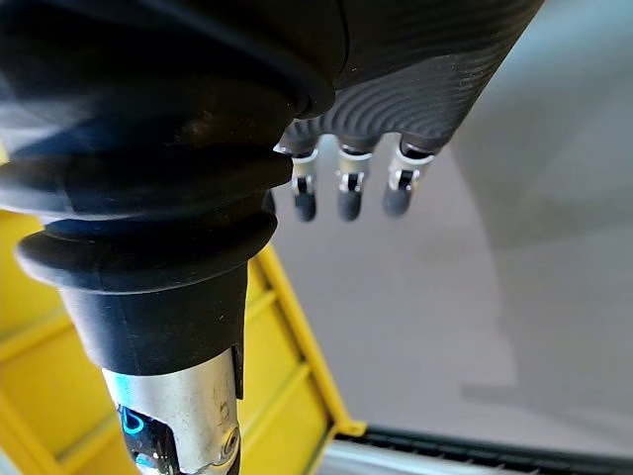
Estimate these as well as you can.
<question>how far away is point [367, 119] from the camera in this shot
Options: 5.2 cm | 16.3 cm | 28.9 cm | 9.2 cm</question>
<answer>9.2 cm</answer>
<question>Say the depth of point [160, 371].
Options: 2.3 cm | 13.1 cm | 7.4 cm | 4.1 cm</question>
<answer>7.4 cm</answer>
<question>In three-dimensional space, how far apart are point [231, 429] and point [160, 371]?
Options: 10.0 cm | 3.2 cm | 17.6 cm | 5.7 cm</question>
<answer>3.2 cm</answer>
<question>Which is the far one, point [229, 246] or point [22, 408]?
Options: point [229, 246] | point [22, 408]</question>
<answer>point [22, 408]</answer>
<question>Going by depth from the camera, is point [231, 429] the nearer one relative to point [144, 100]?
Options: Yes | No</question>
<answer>No</answer>
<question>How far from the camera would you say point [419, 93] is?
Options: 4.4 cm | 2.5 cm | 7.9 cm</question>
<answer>7.9 cm</answer>
